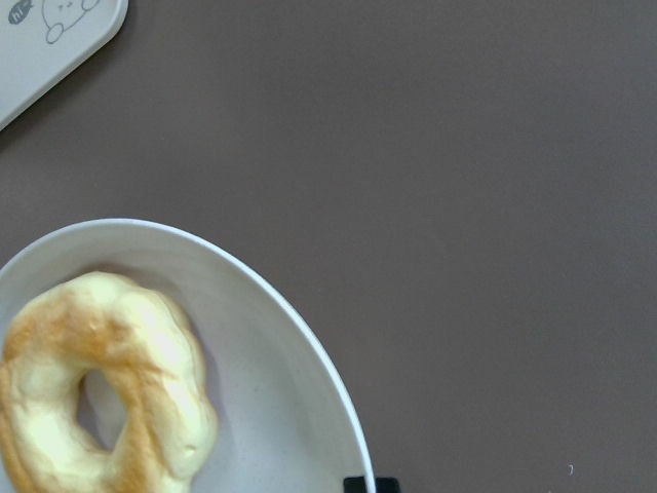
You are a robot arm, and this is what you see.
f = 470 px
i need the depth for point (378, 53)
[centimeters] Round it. Approx. 27 centimeters.
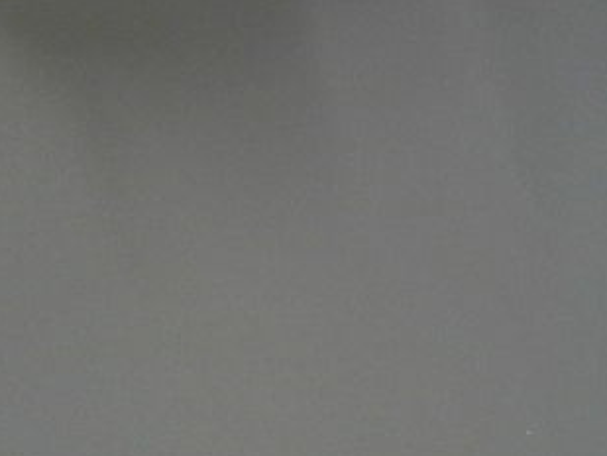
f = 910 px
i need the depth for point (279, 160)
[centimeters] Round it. Approx. 33 centimeters.
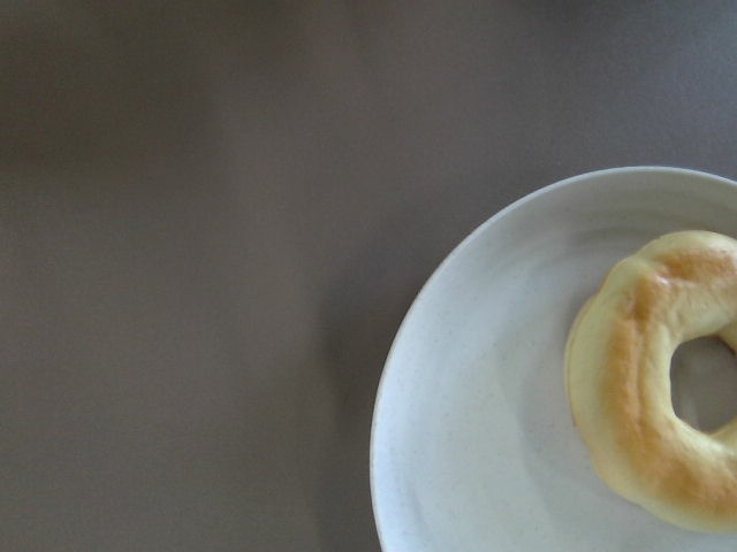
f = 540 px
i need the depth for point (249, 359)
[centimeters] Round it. Approx. 20 centimeters.
